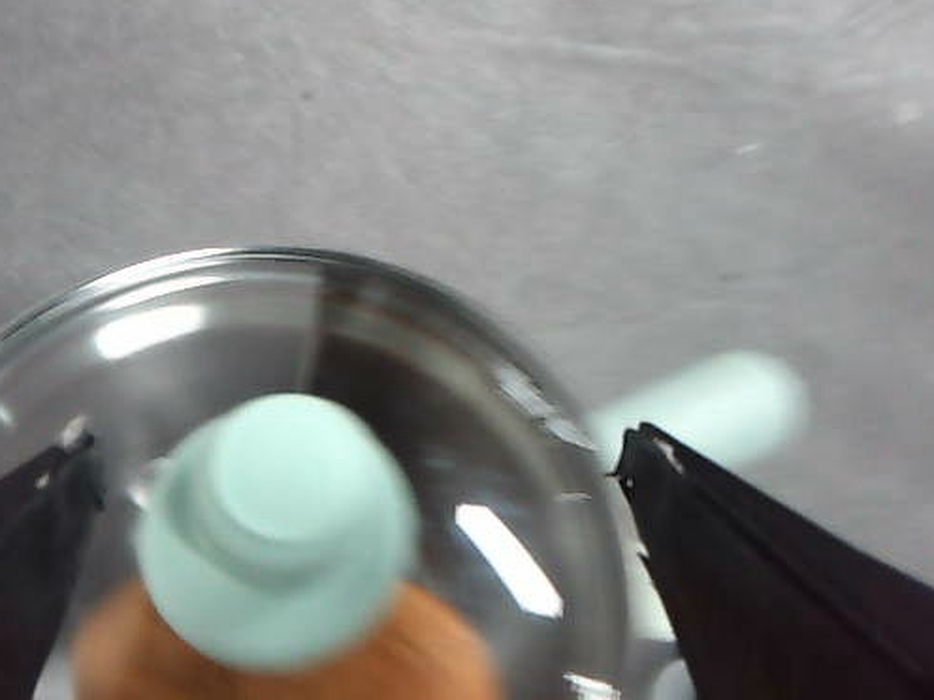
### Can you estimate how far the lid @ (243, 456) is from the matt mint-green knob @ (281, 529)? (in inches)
0.5 inches

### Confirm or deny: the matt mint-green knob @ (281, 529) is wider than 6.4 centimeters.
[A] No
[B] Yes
A

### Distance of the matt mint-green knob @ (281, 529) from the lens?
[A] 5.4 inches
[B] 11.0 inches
A

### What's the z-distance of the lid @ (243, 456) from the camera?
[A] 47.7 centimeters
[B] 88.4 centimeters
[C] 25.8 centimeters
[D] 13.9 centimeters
D

